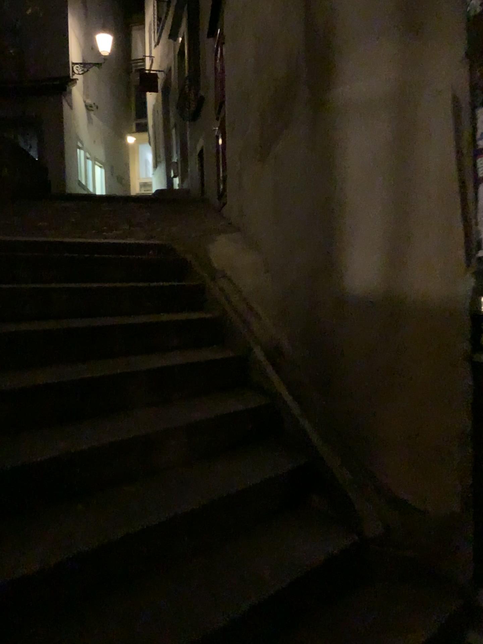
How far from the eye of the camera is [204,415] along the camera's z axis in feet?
7.65

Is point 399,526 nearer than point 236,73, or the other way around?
point 399,526

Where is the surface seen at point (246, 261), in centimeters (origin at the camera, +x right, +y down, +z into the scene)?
(4, -37, 372)

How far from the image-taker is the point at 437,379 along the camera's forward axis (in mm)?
2025

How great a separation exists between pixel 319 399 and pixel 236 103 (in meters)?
2.93

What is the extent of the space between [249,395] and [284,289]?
0.72 metres

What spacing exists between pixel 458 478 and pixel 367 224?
1033mm

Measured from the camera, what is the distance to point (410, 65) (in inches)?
83.0

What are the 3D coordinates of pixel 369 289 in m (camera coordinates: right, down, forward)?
(0.52, -0.10, 2.16)

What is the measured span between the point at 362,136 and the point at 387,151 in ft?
0.42

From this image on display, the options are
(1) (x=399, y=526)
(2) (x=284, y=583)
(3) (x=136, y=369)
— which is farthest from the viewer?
(3) (x=136, y=369)

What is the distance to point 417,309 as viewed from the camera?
2.07 meters

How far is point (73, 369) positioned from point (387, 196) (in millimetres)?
1509

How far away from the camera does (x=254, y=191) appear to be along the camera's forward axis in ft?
13.1

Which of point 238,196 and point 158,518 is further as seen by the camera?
point 238,196

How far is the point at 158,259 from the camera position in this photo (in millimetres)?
3701

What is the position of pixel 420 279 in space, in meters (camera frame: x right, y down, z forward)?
(0.70, -0.14, 2.07)

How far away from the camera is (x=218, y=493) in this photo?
1.95 meters

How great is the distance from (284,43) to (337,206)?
1.16 m

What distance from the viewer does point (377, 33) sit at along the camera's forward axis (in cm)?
215

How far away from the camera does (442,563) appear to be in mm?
1994

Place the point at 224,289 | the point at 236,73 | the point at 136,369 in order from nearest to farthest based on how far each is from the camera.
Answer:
1. the point at 136,369
2. the point at 224,289
3. the point at 236,73
